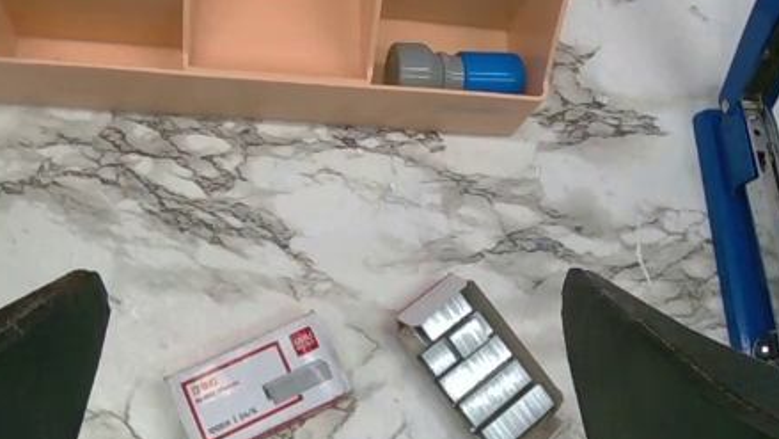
**Question:** Let me check the distance from the small grey staple strip located at (x=307, y=375) to the stapler located at (x=772, y=304). (in mm)
**Answer:** 225

**Question:** What is the true length of the red-and-white box, not its size in pixels (mm)?
**Answer:** 66

**Question:** How wide does the red-and-white box measure (mm)?
**Answer:** 37

**Question:** Quick one: depth of the stapler located at (x=772, y=304) (mm)?
**Answer:** 366

